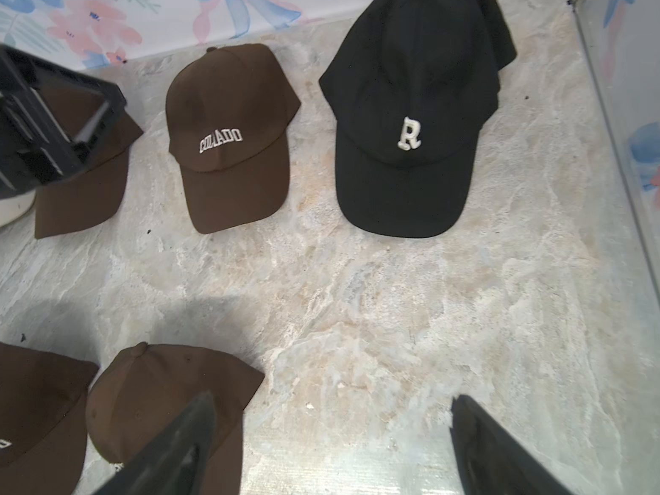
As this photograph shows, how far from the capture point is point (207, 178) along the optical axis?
15.96 inches

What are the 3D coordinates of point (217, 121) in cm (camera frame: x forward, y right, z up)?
(39.2, -15.2, 15.9)

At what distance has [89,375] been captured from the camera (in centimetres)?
38.6

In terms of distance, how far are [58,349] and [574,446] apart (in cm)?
64.6

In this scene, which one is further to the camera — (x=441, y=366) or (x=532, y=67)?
(x=532, y=67)

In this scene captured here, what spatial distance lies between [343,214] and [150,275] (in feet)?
0.94

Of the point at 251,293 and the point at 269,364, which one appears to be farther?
the point at 251,293

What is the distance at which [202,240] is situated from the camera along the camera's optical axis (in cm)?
41.2

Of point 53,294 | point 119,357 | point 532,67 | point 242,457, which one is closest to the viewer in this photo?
point 119,357

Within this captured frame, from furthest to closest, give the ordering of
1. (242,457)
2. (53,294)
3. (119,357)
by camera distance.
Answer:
1. (53,294)
2. (242,457)
3. (119,357)

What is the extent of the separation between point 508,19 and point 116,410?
0.65 meters

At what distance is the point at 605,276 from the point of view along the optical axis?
1.015 feet

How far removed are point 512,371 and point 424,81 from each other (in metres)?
0.30

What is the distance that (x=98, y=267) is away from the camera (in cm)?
43.1

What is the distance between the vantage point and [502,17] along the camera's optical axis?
1.105 feet

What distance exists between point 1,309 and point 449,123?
0.68 m

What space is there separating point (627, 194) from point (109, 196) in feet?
2.29

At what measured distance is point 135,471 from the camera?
0.07 m

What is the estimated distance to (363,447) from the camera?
1.031 feet

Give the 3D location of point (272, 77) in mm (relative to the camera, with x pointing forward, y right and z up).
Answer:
(413, -82, 228)

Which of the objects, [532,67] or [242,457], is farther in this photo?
[532,67]

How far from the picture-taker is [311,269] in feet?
1.22

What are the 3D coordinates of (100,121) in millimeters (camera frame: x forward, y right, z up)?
(213, -168, 86)
